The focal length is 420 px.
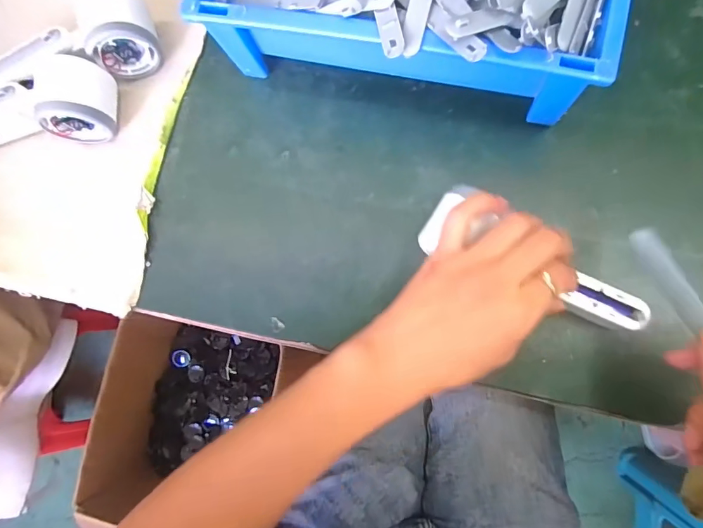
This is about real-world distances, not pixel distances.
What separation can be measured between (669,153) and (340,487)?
0.436m

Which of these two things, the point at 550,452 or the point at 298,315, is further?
the point at 550,452

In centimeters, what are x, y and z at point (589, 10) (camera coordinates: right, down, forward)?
(15.9, -16.8, 27.7)

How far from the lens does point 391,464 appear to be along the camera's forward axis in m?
0.435

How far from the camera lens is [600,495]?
92.4 centimetres

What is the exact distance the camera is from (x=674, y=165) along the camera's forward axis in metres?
0.337

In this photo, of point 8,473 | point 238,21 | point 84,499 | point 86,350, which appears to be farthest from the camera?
point 86,350

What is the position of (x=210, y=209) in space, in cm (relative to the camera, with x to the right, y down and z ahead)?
(-12.6, -4.9, 39.3)

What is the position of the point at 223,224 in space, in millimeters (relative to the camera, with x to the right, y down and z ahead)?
(-114, -35, 389)

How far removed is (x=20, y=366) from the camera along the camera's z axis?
621 mm

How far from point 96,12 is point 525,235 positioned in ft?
1.328

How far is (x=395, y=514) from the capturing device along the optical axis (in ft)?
1.404

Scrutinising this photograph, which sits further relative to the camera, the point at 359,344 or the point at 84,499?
the point at 84,499

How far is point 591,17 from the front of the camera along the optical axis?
278 mm

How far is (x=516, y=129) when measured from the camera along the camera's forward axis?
0.360 meters

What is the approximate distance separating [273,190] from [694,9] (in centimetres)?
39.2

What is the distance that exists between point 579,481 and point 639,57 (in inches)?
37.54

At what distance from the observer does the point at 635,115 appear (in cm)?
34.6

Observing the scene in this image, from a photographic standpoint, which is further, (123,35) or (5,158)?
(5,158)

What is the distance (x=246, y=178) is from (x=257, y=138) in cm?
3.9

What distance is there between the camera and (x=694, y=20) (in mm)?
350

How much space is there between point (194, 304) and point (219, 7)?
234 mm

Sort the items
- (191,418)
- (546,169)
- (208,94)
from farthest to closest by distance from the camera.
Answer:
(191,418)
(208,94)
(546,169)
